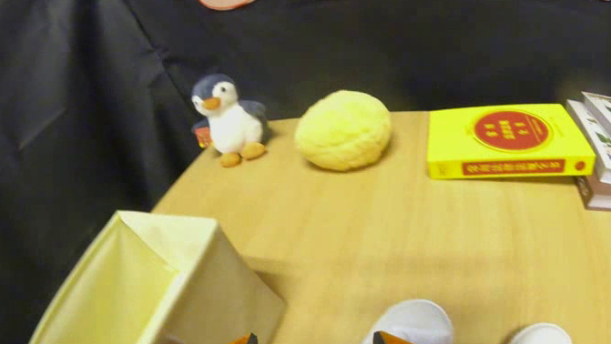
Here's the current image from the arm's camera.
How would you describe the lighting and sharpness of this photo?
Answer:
The scene is brightly lit, but the image is somewhat soft and lacks fine detail.
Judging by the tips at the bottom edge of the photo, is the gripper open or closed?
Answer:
It is open
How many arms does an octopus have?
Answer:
Eight arms
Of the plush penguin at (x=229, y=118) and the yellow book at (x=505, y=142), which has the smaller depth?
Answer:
the yellow book
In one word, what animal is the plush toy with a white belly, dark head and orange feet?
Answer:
Penguin
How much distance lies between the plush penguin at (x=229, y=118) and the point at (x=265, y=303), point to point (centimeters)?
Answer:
43 cm
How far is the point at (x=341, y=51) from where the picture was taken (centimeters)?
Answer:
67 cm
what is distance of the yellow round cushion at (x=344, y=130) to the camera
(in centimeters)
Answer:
44 cm
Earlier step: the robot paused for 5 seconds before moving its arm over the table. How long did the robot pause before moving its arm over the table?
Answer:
5 seconds
